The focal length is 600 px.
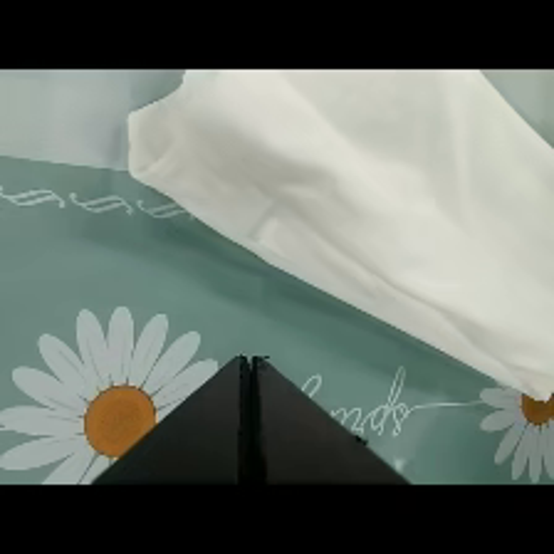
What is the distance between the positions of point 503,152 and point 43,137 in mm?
297

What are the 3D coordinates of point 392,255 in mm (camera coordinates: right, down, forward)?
(82, -19, 365)

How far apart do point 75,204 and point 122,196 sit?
0.080 feet

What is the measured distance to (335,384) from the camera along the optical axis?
0.36 m

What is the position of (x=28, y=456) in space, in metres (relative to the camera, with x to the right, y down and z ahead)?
(-0.111, 0.082, 0.288)

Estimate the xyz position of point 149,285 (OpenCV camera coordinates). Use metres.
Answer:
(-0.058, 0.000, 0.317)

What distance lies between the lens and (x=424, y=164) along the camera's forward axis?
38.6 centimetres

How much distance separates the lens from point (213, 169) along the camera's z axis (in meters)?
0.33

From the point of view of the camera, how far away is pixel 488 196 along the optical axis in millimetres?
403

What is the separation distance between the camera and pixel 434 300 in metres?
0.37

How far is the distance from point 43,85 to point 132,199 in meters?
0.07

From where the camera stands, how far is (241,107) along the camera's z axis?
32.8 cm

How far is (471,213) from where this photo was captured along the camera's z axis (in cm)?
39.8

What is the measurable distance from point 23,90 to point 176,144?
80 mm

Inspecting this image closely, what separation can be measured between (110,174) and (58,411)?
124 mm

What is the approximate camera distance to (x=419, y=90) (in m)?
0.38

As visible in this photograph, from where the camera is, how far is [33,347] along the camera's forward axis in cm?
29.1
